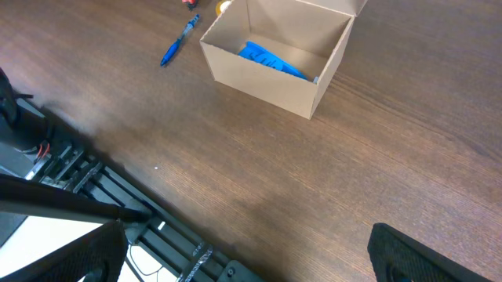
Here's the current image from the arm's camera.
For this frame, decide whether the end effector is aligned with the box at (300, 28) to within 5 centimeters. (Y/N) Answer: N
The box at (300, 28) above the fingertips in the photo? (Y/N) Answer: Y
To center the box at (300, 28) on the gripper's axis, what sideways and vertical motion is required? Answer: 88 millimeters to the right; 65 millimeters up
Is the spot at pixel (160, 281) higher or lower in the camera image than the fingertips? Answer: lower
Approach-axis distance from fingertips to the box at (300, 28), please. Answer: ~415 millimeters
